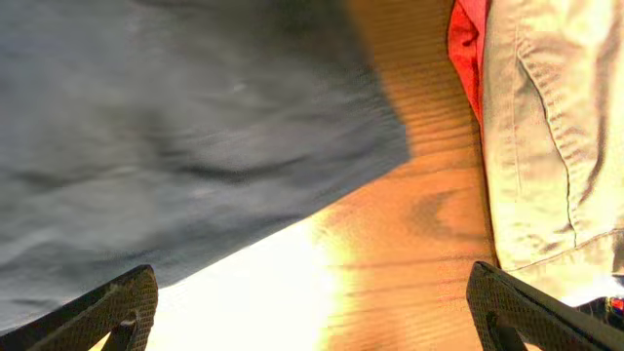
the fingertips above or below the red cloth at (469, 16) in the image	below
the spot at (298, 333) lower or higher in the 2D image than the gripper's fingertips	lower
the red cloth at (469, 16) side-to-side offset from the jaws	0.102 m to the right
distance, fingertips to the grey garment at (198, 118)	0.158 m
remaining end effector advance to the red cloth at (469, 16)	0.154 m
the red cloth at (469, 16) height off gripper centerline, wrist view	0.080 m up
